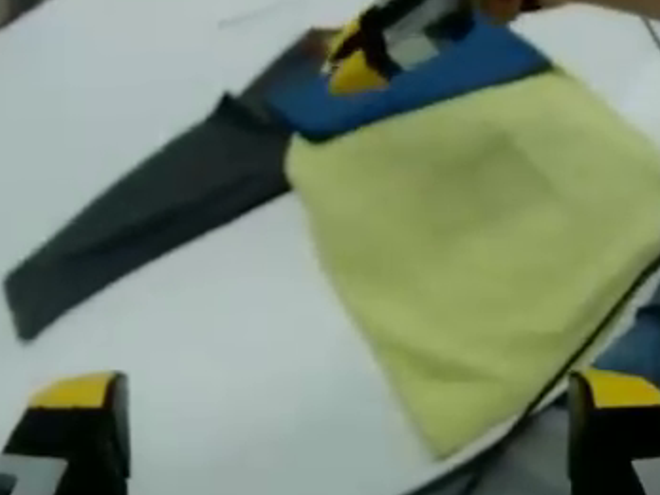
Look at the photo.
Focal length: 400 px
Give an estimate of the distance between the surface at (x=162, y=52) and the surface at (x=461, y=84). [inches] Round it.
16
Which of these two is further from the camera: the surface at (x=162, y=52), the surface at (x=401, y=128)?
surface at (x=162, y=52)
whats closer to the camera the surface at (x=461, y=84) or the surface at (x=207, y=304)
surface at (x=207, y=304)
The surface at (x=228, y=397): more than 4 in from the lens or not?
yep
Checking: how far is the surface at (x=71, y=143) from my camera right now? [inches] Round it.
16
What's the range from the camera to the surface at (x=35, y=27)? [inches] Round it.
26
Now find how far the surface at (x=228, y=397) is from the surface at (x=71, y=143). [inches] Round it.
15
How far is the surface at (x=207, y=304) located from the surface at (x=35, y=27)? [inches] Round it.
35
